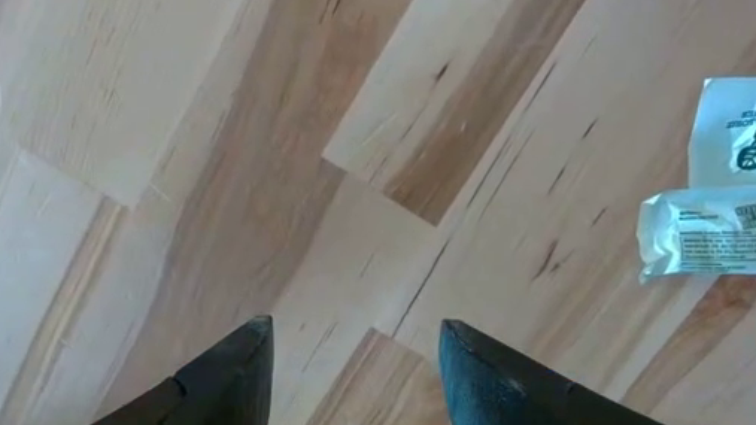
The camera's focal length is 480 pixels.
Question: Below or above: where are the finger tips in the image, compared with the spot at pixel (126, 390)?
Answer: above

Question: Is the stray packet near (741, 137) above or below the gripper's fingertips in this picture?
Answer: above

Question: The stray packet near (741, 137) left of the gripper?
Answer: nope

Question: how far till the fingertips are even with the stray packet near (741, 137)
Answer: approx. 5.4 centimeters

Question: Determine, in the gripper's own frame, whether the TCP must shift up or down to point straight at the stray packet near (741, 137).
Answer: up

